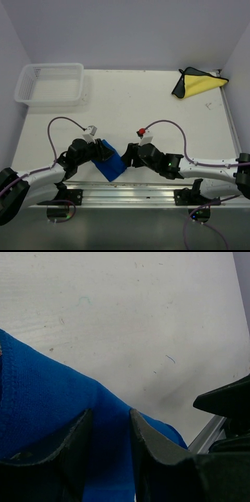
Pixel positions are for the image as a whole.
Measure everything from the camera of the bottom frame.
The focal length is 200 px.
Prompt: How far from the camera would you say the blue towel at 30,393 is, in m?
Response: 0.102 m

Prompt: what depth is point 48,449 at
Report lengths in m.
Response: 0.078 m

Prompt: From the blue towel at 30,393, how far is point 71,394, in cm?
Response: 2.8 cm

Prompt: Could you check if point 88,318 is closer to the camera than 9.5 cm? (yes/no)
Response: no

